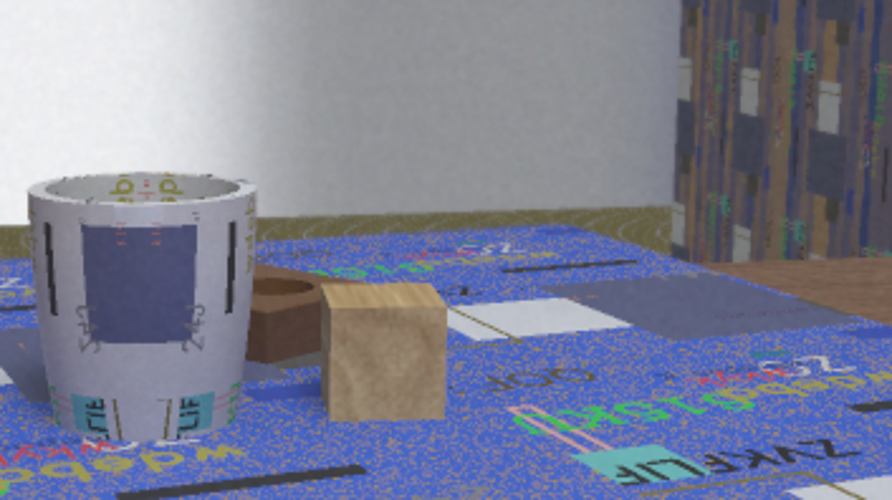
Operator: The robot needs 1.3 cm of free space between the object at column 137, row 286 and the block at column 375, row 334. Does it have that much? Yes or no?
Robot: Yes
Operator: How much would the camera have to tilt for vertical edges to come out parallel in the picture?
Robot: 10 degrees
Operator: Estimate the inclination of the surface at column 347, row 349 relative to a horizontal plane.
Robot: 90 degrees
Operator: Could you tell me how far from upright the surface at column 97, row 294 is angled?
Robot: 4 degrees
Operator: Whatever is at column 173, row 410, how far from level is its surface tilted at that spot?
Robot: 82 degrees
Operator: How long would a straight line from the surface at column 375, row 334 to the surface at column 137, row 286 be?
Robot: 6.7 cm
